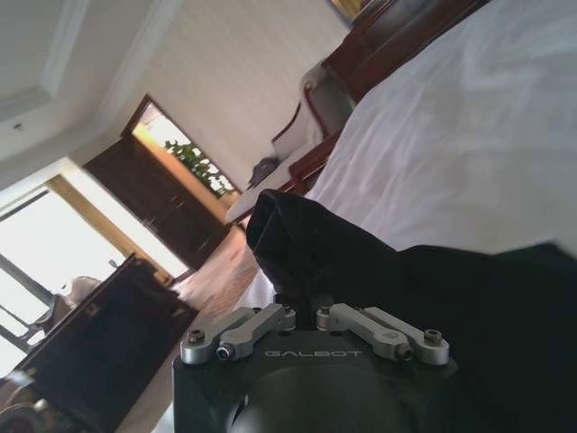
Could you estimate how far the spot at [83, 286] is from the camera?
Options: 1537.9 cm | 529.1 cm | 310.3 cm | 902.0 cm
310.3 cm
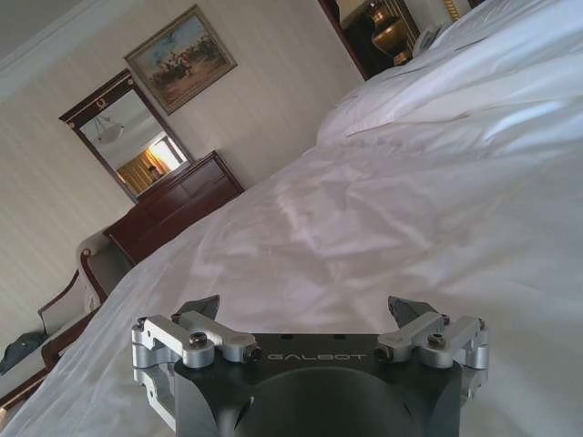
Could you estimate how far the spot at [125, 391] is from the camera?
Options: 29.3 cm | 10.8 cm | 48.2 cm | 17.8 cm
48.2 cm
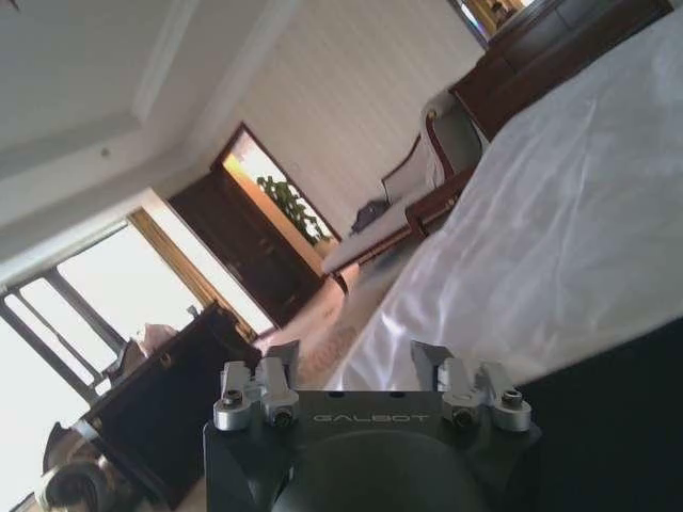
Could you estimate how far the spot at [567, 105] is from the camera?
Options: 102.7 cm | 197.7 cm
102.7 cm
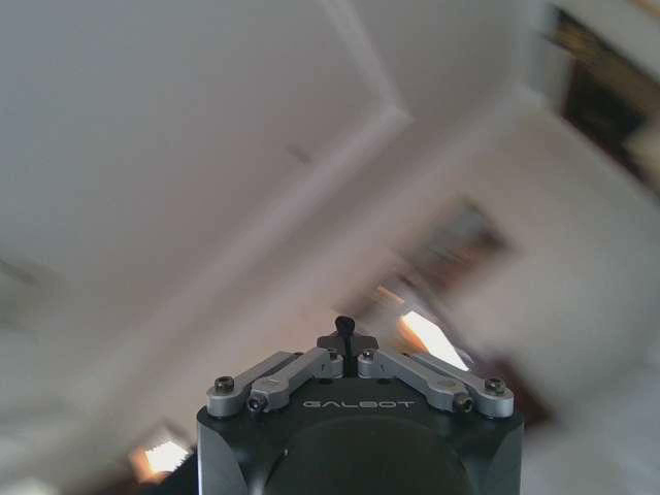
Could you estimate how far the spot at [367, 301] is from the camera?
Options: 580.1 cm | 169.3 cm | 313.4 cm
313.4 cm
